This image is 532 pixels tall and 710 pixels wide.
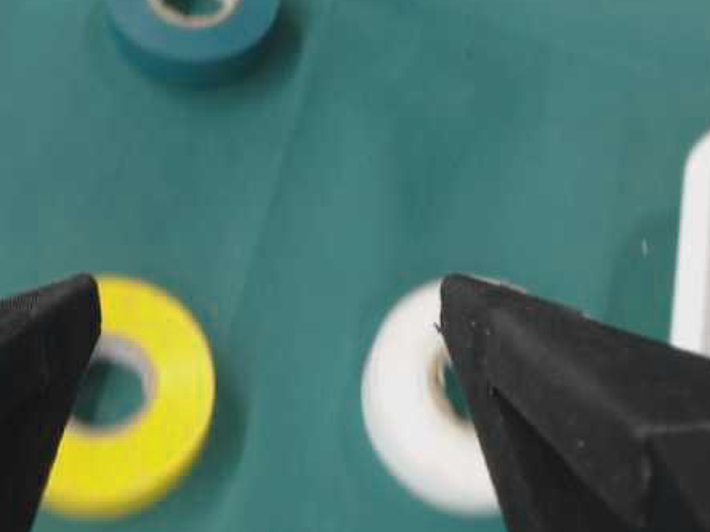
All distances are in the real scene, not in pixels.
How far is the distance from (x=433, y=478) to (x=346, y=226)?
0.105 m

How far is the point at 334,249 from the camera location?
39.1 cm

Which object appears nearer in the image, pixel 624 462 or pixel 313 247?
pixel 624 462

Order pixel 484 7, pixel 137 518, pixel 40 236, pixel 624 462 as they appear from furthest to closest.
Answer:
pixel 484 7, pixel 40 236, pixel 137 518, pixel 624 462

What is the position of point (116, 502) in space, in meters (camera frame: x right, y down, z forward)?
(-0.074, 0.073, 0.318)

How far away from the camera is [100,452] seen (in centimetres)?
32.2

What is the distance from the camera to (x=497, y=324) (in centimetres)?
12.8

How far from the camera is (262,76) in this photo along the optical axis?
42.3cm

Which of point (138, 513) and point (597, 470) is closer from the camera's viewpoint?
point (597, 470)

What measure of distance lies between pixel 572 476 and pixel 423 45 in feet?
1.117

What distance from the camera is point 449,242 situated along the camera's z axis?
1.312 ft

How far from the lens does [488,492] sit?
0.339 meters

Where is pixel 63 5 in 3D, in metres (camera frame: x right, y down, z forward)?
(-0.121, -0.108, 0.424)

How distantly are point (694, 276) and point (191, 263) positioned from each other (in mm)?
176

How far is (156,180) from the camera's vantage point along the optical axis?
392mm

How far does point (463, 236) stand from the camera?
403 mm

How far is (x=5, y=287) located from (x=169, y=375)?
72 millimetres

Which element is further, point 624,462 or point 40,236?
point 40,236

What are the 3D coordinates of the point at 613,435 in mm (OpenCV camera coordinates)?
(23, 15, 94)

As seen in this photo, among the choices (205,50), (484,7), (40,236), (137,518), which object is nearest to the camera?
(137,518)

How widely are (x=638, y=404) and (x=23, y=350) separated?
2.71 inches

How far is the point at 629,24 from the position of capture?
1.544 ft

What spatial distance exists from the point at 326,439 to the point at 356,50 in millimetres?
172
